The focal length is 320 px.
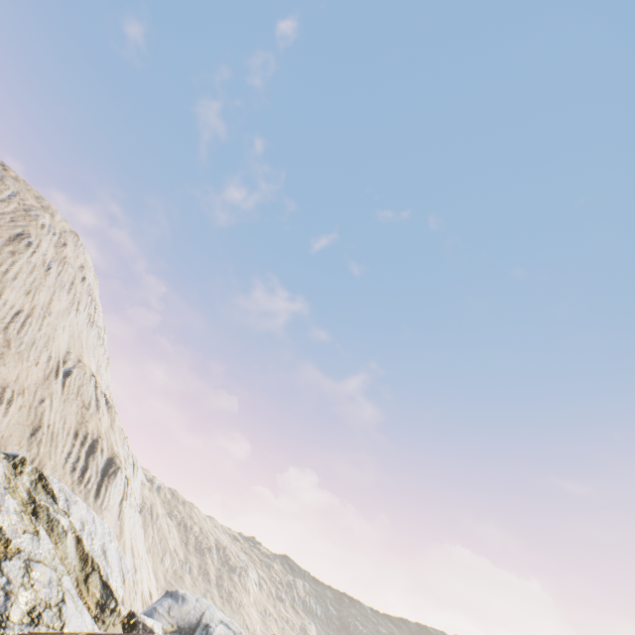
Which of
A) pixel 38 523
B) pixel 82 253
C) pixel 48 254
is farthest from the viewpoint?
pixel 82 253

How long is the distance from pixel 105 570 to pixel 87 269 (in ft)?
233

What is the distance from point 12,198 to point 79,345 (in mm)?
26024

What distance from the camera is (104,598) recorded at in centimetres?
1519

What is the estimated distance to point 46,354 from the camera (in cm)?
4284

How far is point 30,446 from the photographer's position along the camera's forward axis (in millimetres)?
32000

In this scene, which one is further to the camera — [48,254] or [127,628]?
[48,254]

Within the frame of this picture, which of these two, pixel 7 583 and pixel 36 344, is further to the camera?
pixel 36 344

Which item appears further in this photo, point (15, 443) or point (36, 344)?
point (36, 344)

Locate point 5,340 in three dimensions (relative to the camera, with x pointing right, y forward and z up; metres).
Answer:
(-35.96, 36.59, -2.69)

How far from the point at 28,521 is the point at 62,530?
6.73ft

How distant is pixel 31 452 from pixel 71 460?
5469 millimetres

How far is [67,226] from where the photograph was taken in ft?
227

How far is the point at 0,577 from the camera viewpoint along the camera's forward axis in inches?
430

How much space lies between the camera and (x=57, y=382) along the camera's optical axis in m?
42.0

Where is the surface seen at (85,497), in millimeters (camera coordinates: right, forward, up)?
(-25493, 34938, -19816)

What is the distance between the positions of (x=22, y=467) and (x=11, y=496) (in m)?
2.12

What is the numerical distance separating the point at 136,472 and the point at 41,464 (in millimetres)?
49546

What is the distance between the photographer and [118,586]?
16.2 m

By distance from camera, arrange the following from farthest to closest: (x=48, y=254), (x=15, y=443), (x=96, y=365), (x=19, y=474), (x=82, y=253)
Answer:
(x=82, y=253), (x=96, y=365), (x=48, y=254), (x=15, y=443), (x=19, y=474)

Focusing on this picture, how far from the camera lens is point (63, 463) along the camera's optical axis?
3494 centimetres

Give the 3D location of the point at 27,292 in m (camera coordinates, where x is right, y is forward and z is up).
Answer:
(-40.36, 44.16, 3.52)

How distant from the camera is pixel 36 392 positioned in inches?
1470
